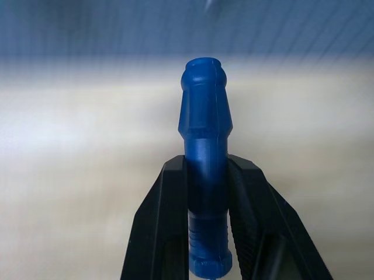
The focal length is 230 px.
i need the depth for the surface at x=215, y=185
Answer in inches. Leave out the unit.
3.5
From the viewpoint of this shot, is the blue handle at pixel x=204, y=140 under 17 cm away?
yep
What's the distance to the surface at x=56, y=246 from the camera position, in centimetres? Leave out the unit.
18.7
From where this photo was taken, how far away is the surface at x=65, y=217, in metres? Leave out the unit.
0.197
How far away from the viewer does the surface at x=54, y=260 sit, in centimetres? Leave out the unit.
18.2
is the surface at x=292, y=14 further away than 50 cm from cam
nope
